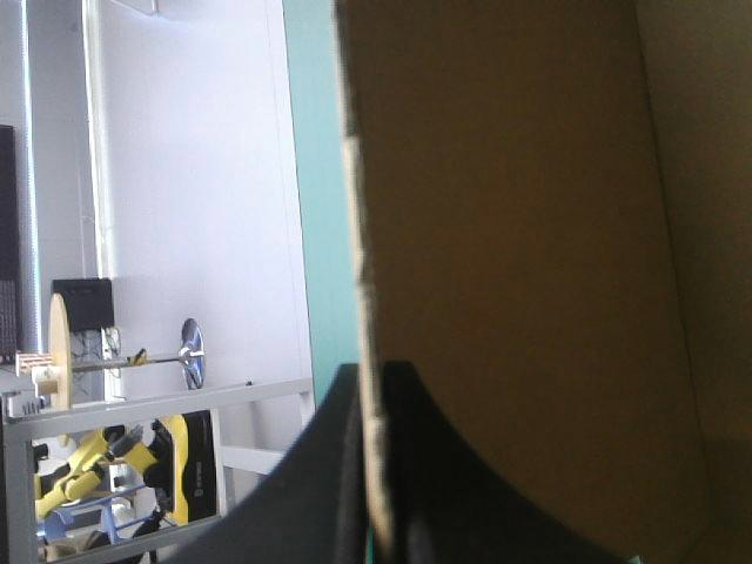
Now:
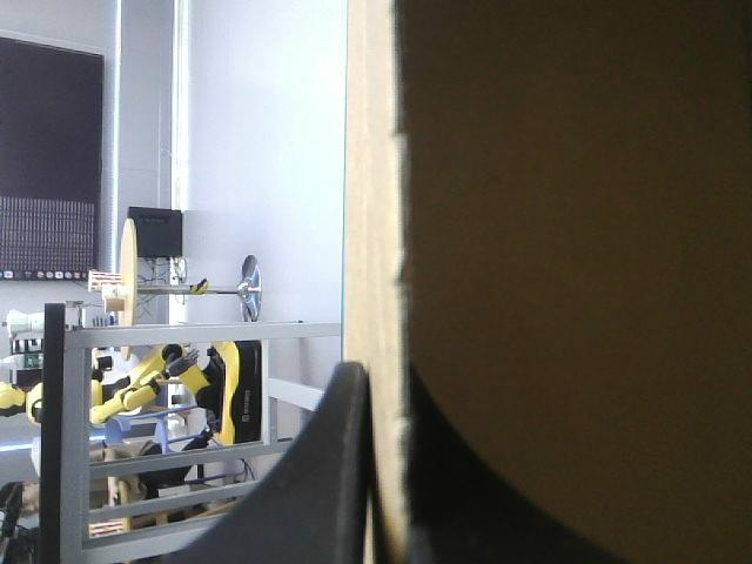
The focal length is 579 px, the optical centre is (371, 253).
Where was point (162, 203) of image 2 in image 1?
[88, 273]
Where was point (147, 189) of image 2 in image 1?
[71, 260]
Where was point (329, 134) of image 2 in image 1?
[262, 191]
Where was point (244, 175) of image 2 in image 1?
[176, 237]
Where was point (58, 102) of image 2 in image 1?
out of view
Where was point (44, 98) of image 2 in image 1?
out of view
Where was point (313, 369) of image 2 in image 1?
[266, 433]
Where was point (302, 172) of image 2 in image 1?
[238, 229]
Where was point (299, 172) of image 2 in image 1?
[234, 230]
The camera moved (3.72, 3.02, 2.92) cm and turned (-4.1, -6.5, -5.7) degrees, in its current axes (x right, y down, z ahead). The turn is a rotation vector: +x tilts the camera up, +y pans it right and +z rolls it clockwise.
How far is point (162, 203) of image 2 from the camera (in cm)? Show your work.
Match in image 1: (88, 273)
Lens distortion: small
Without the rotation = (88, 273) rotated by (4.1, 6.5, 5.7) degrees = (166, 208)
Shift in y = 208 - 203 = 5 px, too small to triangulate
Depth by eye: about 436.6 cm
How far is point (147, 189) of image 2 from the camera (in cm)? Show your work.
Match in image 1: (71, 260)
Lens distortion: small
Without the rotation = (71, 260) rotated by (4.1, 6.5, 5.7) degrees = (152, 194)
Shift in x = 152 - 147 = 5 px, too small to triangulate
Depth by eye: about 432.1 cm
